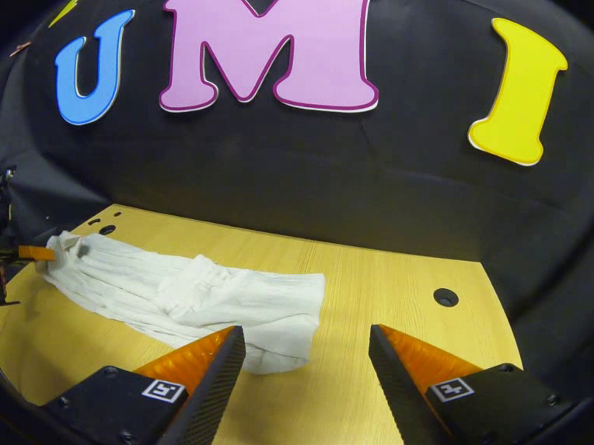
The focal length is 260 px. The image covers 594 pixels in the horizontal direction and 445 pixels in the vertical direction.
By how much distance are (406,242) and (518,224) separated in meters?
0.267

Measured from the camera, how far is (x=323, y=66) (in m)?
0.290

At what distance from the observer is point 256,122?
374 mm

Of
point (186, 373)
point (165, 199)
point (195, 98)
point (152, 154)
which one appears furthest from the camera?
point (165, 199)

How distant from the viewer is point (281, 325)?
1.052ft

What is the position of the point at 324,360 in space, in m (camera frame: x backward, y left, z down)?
(-0.305, -0.038, 0.226)

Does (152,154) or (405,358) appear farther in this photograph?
(152,154)

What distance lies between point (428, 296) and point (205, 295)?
40.0 cm

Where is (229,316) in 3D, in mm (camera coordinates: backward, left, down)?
(-316, 95, 149)

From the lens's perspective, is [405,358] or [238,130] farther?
[238,130]

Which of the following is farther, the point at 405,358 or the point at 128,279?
the point at 128,279

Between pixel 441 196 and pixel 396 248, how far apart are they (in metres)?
0.178

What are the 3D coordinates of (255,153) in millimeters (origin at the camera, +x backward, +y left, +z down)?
(-419, 74, -138)

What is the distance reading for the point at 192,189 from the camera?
1.727 feet

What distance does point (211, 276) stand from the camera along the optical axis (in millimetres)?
379

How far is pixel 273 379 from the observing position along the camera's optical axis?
10.84 inches

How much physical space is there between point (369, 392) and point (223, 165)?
495 millimetres

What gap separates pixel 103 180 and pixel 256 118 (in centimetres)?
55.6

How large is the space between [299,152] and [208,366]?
374mm

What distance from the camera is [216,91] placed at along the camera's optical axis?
33.8 cm

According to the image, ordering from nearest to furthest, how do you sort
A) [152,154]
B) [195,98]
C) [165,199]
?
[195,98], [152,154], [165,199]

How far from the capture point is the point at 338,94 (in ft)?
1.036

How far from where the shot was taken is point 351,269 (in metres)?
0.491
